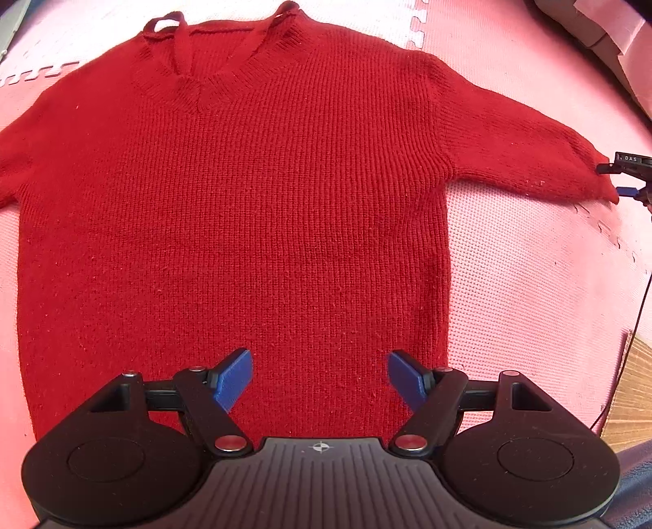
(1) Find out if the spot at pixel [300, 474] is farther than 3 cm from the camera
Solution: yes
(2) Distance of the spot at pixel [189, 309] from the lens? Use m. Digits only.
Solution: 0.253
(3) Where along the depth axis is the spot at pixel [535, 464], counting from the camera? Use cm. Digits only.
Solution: 4.3
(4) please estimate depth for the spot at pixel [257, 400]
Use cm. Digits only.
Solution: 25.2
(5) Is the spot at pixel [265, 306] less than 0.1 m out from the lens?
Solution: no
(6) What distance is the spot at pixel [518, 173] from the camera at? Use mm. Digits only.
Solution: 299
